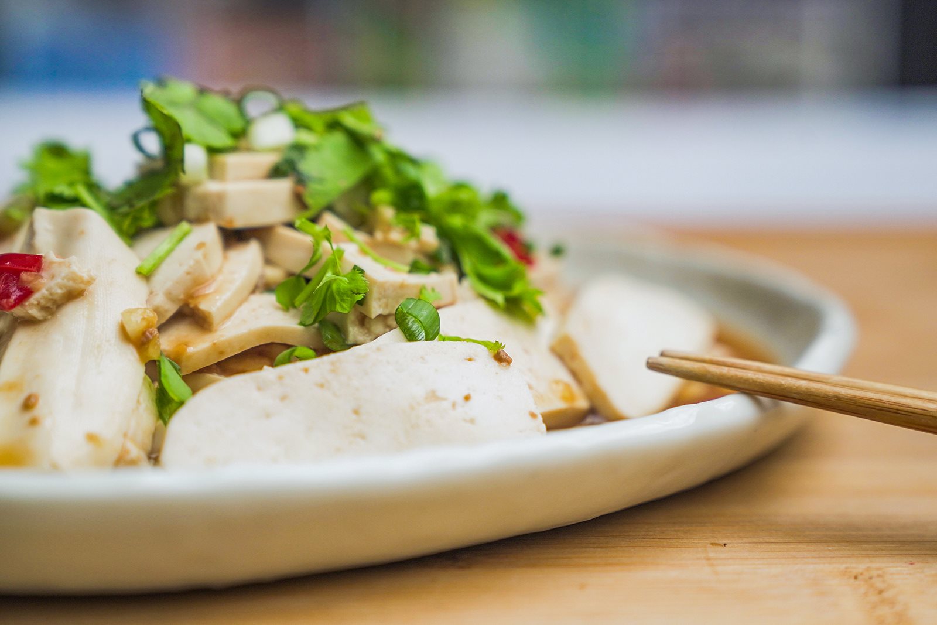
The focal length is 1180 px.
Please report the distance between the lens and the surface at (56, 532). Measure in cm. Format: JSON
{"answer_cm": 18.9}
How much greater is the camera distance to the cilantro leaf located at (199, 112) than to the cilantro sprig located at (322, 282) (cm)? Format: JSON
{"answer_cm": 4.0}
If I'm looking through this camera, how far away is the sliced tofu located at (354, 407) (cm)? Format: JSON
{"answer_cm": 21.7}
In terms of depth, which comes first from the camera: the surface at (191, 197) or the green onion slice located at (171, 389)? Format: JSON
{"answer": "green onion slice located at (171, 389)"}
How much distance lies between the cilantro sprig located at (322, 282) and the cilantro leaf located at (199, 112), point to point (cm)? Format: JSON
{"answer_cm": 6.7}
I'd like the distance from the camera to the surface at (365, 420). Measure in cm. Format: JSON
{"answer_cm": 21.6}
